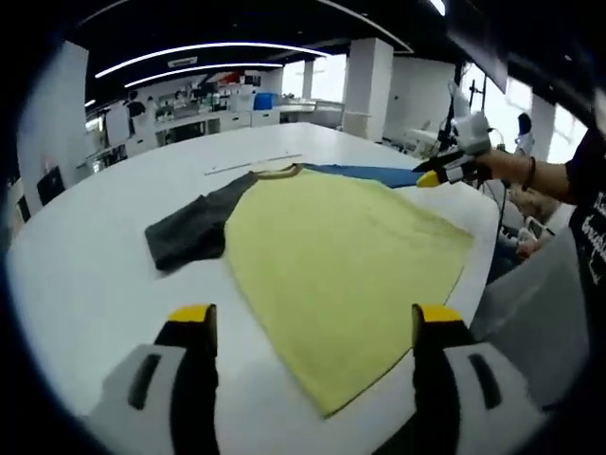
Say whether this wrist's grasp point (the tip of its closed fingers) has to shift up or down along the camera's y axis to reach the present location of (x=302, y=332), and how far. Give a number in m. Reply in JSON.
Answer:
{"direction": "down", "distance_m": 0.053}

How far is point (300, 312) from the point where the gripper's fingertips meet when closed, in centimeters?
7.4

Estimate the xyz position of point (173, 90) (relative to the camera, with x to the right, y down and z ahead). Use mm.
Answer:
(-4393, -4187, 4127)

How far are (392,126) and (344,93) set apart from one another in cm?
164.9

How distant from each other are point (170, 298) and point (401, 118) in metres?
5.563

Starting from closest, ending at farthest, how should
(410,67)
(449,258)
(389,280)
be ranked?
(389,280) → (449,258) → (410,67)

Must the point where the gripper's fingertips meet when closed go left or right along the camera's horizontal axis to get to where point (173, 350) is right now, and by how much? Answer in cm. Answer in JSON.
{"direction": "left", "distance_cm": 5.3}

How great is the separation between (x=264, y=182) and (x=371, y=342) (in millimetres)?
354

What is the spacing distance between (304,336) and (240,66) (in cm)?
777.7

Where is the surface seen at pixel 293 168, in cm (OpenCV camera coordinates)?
(-4.7, -13.5, 48.5)

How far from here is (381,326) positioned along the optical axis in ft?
0.574

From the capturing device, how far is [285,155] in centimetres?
58.2

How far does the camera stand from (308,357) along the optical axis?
14.8 cm

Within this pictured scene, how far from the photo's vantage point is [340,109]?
8.212 ft

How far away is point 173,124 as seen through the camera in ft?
5.672

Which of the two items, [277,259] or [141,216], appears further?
[141,216]

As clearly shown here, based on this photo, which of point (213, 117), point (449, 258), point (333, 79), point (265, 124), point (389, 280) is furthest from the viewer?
point (333, 79)

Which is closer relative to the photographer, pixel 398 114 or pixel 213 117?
pixel 213 117

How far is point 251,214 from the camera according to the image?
307mm

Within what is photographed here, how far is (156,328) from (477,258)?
476 millimetres

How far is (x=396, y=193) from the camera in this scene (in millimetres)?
412

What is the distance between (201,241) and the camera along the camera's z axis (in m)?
0.237

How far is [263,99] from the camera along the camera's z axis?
2.255 m

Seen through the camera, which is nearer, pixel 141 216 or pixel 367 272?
pixel 367 272

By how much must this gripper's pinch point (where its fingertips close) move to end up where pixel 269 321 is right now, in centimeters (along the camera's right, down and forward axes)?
(-3.9, 4.6, 5.0)

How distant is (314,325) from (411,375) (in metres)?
0.111

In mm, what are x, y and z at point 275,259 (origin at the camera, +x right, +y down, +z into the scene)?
(-45, 45, 239)
